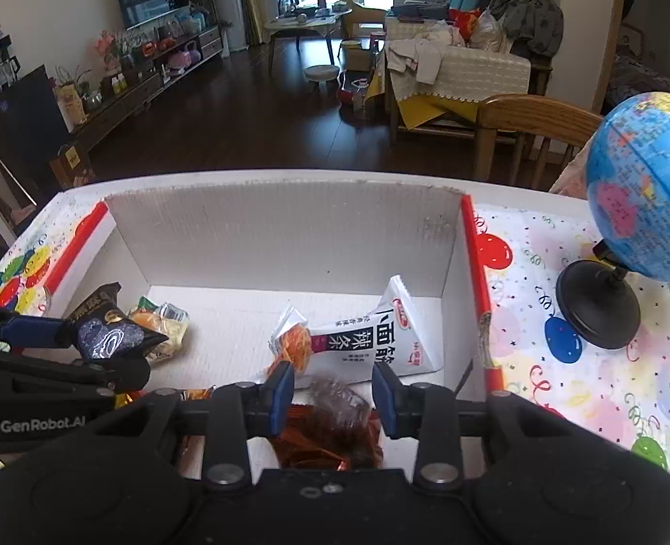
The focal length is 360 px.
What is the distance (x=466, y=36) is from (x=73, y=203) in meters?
1.964

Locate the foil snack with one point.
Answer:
[336, 400]

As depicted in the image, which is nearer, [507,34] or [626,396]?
[626,396]

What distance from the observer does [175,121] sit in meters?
2.426

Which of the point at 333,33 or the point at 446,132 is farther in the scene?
the point at 333,33

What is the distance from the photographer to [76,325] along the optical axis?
16.1 cm

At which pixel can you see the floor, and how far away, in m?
(243, 117), 2.322 m

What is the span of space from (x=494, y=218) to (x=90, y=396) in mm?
377

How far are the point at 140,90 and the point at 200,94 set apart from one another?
0.561 meters

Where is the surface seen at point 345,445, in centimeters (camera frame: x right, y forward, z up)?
(0.6, 17.4, -9.0)

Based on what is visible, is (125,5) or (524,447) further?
(125,5)

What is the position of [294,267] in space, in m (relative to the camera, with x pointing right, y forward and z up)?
(-0.032, 0.286, 0.004)

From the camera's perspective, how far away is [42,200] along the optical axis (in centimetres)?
170.4

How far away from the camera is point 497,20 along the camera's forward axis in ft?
4.628

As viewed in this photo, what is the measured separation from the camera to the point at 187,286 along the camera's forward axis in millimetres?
317

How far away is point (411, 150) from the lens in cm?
186.5

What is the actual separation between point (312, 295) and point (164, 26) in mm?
3958

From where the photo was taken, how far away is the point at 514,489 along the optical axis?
47 mm

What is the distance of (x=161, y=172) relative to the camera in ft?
6.297
